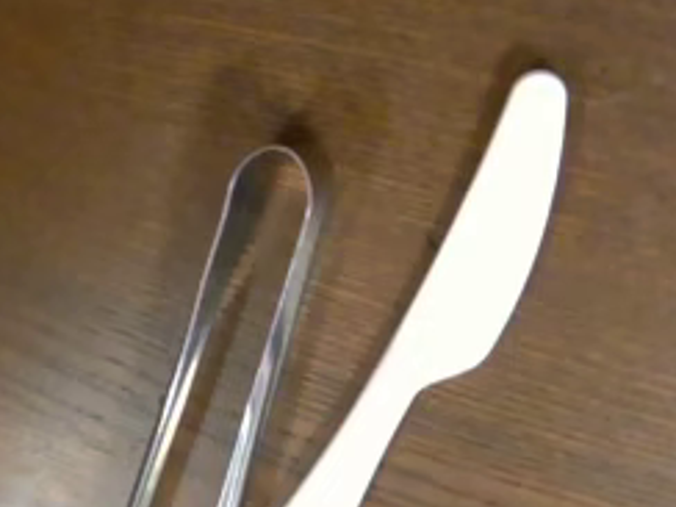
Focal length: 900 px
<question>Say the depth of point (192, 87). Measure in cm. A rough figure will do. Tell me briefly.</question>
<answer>Relative to the camera, point (192, 87) sits at a depth of 23 cm.</answer>
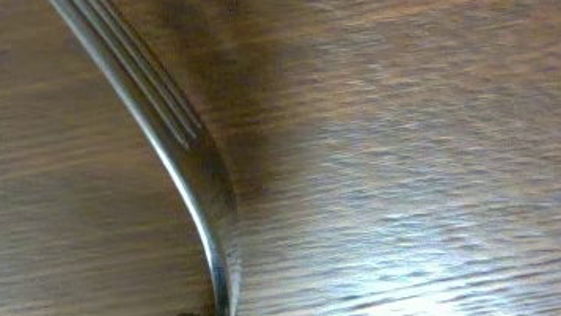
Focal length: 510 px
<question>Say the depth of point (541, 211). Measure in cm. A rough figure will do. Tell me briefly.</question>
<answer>Relative to the camera, point (541, 211) sits at a depth of 10 cm.</answer>
